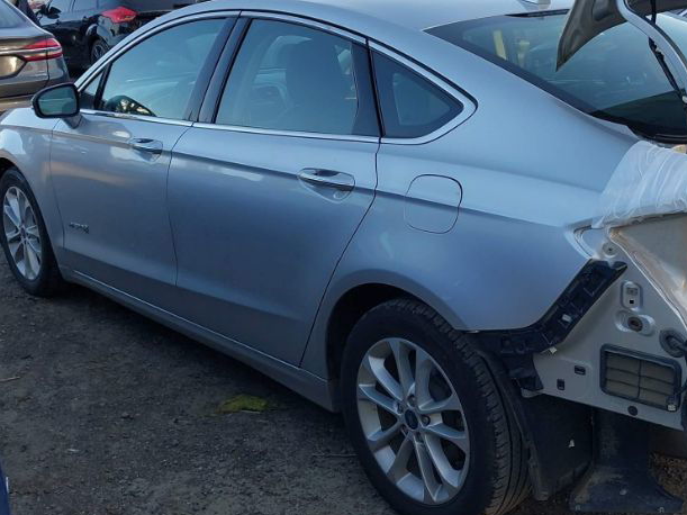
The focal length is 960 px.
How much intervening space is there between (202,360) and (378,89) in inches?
74.3

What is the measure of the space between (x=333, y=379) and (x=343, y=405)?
0.40ft

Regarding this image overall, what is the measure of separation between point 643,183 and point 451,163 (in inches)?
25.1

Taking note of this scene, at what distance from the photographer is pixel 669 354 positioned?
93.1 inches

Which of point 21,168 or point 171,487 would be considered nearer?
point 171,487

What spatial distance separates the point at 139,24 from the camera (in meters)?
13.8

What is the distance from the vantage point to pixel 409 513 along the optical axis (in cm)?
312

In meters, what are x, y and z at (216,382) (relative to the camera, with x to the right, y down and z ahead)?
(-0.55, 0.55, 4.35)

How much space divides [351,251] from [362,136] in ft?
1.31

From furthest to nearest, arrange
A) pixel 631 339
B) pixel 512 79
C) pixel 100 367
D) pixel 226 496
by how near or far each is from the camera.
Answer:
pixel 100 367
pixel 226 496
pixel 512 79
pixel 631 339

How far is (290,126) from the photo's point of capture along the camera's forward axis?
3.54 meters

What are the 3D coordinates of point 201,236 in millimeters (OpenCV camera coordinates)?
(-552, -84, 3847)

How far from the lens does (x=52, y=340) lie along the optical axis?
4.96 metres

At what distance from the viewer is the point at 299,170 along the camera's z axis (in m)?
3.35

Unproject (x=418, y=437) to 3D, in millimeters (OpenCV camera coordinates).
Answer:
(239, 568, 3058)

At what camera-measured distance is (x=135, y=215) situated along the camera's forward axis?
168 inches

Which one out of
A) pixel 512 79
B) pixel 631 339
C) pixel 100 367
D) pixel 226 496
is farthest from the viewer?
pixel 100 367

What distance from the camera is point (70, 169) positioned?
475 centimetres

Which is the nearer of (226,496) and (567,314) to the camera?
(567,314)

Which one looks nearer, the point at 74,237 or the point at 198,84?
the point at 198,84

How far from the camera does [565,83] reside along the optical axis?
2.96 m

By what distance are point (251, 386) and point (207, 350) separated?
48 centimetres

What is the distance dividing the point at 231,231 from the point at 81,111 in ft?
4.94
